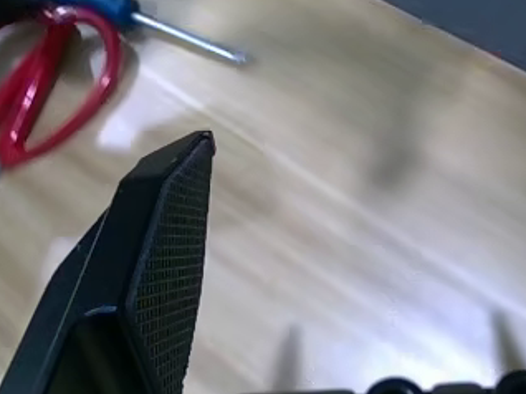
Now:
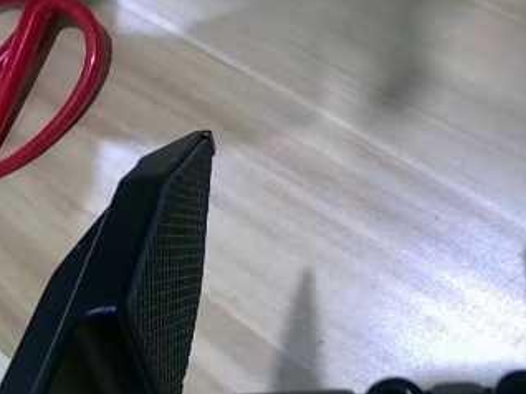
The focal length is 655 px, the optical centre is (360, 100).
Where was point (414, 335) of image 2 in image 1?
hidden
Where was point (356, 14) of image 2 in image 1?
[355, 99]
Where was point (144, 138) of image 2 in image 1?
hidden
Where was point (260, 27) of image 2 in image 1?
[269, 104]
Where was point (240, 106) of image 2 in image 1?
[247, 174]
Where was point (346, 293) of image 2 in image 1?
[334, 350]
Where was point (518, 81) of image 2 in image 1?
[496, 170]
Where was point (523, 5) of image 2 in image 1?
[503, 103]
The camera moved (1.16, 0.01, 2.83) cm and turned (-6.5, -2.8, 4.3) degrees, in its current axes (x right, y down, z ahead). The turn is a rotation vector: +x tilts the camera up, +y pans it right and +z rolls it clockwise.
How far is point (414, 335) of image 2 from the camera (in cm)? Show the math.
Same point in image 1: hidden, so can't triangulate
Depth by eye ≈ 18.7 cm
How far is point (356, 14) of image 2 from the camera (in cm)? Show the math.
Same point in image 1: (355, 99)
Lens distortion: small
Corrected for the turn = (355, 99) rotated by (6.5, 2.8, -4.3) degrees = (384, 24)
Disparity in x = 384 − 356 = 28 px
Pixels from centre = 384 − 360 = 24 px
Depth = (focal length × move right − pixels from centre × move ahead) / disparity = (655 × 1.16 − 24 × 2.83) / 28 = (759.8 − 67.92) / 28 = 691.88 / 28 = 24.7 cm
